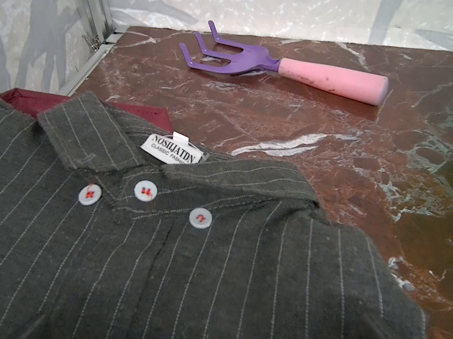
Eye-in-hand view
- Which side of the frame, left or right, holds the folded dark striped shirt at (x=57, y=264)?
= left
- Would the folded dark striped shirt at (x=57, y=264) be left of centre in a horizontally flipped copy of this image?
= no
